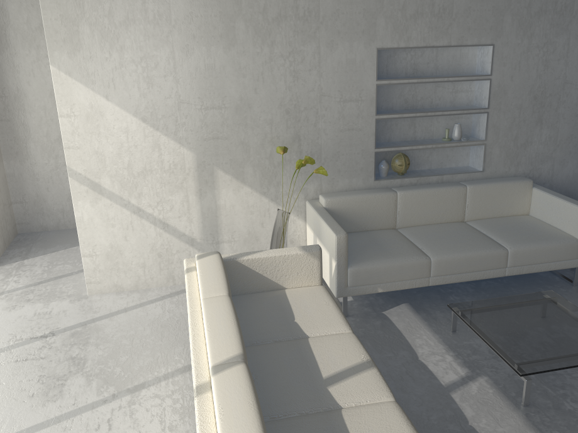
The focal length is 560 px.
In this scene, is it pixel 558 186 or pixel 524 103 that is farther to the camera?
pixel 558 186

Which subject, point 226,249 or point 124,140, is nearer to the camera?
point 124,140

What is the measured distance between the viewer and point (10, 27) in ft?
16.2

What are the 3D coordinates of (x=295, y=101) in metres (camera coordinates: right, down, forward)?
(0.05, -0.82, 4.01)

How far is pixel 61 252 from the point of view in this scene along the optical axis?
4.98 metres

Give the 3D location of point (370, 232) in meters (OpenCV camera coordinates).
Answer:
(0.60, 0.12, 4.11)

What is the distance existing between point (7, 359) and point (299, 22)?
2.84 metres

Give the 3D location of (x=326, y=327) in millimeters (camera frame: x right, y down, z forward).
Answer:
(189, 565, 2825)

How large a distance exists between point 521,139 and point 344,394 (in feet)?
9.99

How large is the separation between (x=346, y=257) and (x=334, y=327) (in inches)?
31.0

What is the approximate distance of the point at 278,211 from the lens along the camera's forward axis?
377 cm

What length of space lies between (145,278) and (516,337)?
260 centimetres

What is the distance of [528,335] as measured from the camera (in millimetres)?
3026

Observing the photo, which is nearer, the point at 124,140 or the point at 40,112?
the point at 124,140

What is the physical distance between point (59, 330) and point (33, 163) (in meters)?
2.29

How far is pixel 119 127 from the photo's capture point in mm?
3815

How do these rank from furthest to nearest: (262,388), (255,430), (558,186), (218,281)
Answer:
(558,186) → (218,281) → (262,388) → (255,430)

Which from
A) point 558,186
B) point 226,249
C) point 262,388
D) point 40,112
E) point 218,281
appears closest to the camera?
point 262,388

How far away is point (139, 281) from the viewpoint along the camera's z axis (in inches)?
164

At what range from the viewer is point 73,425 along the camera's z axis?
275cm

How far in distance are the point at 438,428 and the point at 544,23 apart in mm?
3184

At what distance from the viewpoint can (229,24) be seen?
3759mm

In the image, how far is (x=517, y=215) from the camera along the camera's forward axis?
4.39 meters
